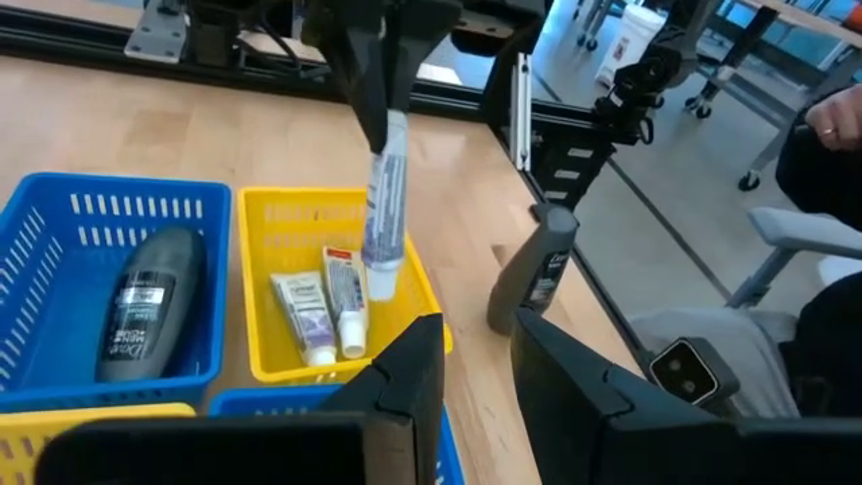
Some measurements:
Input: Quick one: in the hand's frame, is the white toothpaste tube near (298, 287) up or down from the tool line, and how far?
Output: 7.9 centimetres down
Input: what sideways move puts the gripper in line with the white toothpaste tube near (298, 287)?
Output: 10.9 centimetres left
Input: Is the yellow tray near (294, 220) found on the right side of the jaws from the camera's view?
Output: Nope
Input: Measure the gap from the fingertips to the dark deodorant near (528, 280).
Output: Approx. 20.8 centimetres
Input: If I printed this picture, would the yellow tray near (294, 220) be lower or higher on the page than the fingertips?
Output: Higher
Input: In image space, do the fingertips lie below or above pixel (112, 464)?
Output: Above
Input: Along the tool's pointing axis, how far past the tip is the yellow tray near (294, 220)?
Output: Approx. 22.2 centimetres
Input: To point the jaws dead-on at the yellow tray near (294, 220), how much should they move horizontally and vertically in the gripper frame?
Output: 11.8 centimetres left; 3.9 centimetres down
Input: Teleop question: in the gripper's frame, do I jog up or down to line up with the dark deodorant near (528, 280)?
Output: Down
